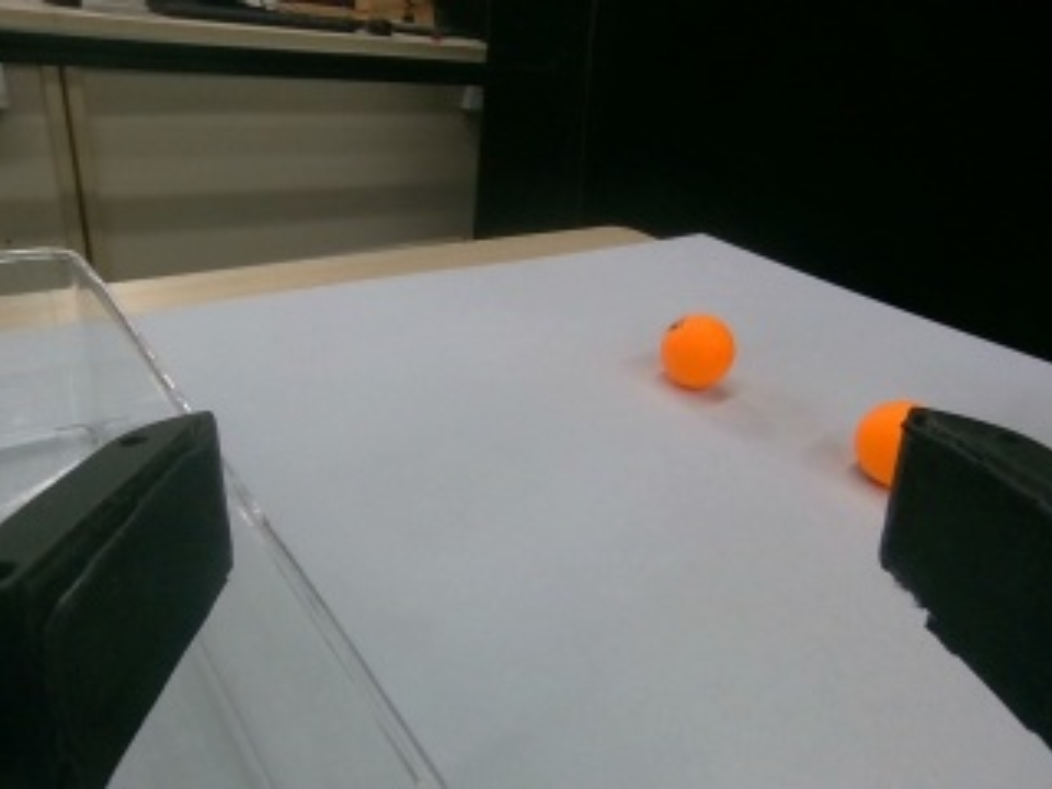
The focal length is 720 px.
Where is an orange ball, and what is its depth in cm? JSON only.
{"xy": [698, 340], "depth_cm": 37.9}
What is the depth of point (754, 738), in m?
0.21
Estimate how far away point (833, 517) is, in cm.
30.7
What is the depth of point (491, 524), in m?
0.28
